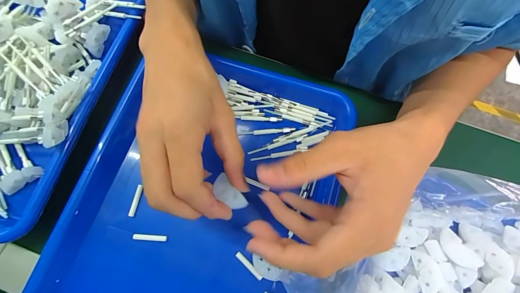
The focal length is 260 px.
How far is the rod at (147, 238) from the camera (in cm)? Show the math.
Edges: (132, 236), (167, 239)
True size ≈ 3.6 cm
Size in the image = sqrt((167 - 132)^2 + (239 - 236)^2) = 35 px
Depth = focal length * true size / size in the image = 260 * 3.6 / 35 = 26.7 cm
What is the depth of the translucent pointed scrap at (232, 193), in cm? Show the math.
Edges: (217, 176), (244, 207)
True size ≈ 3.5 cm
Size in the image = sqrt((244 - 217)^2 + (207 - 176)^2) = 41 px
Depth = focal length * true size / size in the image = 260 * 3.5 / 41 = 22.2 cm
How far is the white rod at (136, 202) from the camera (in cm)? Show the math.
Edges: (141, 184), (130, 217)
True size ≈ 3.6 cm
Size in the image = sqrt((141 - 130)^2 + (217 - 184)^2) = 35 px
Depth = focal length * true size / size in the image = 260 * 3.6 / 35 = 26.7 cm
